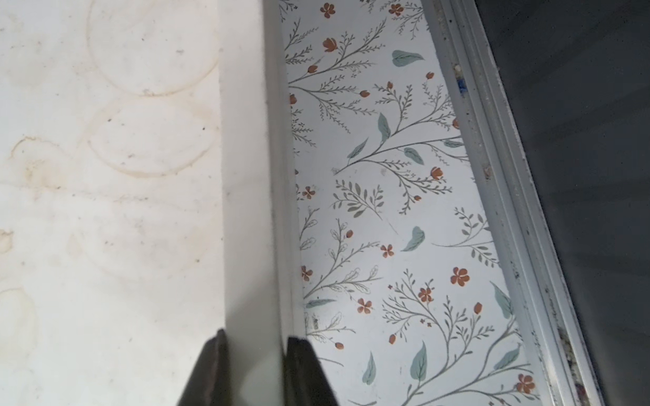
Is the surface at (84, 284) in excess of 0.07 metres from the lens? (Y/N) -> Y
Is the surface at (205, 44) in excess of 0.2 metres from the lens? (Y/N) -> N
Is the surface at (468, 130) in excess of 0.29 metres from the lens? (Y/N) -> Y
